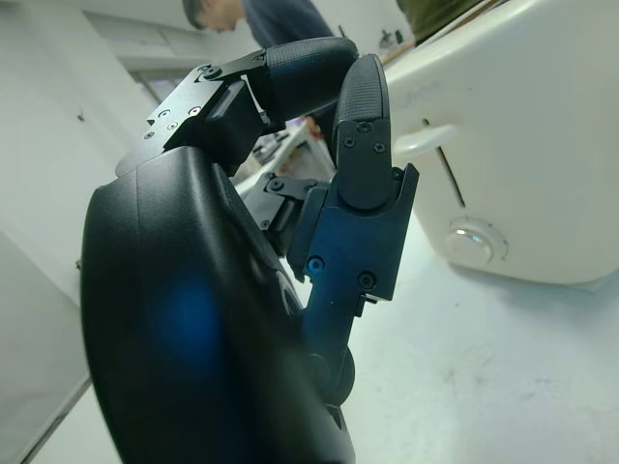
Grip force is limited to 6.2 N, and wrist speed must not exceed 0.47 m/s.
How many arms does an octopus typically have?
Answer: Eight arms.
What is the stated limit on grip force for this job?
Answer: The grip force is limited to 6.2 N.
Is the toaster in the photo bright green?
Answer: No, it is white.
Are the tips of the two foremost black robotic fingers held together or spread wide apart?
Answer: The fingertips are held close together.
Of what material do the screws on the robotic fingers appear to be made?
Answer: Apparently metal.
Depth reading at the toaster at 522,145, in centimetres? Return JSON.
Answer: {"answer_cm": 14.5}
